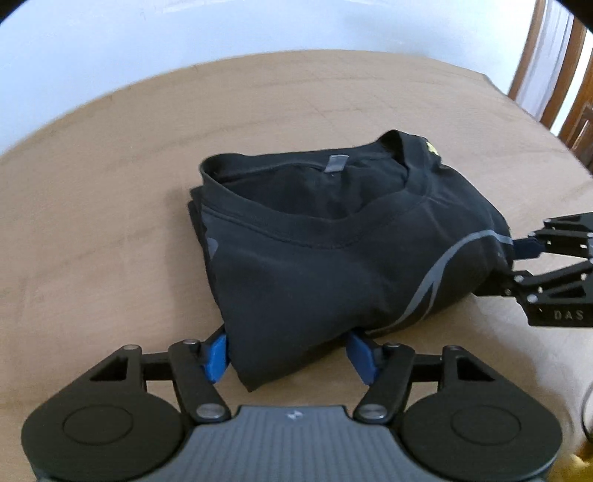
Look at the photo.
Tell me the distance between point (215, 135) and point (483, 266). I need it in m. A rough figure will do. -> 0.32 meters
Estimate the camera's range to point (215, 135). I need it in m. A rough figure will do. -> 0.31 meters
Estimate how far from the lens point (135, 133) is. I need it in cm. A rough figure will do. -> 32 centimeters
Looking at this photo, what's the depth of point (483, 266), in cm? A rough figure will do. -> 16 centimeters
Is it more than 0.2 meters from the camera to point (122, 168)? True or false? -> True
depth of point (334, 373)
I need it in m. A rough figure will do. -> 0.17 meters
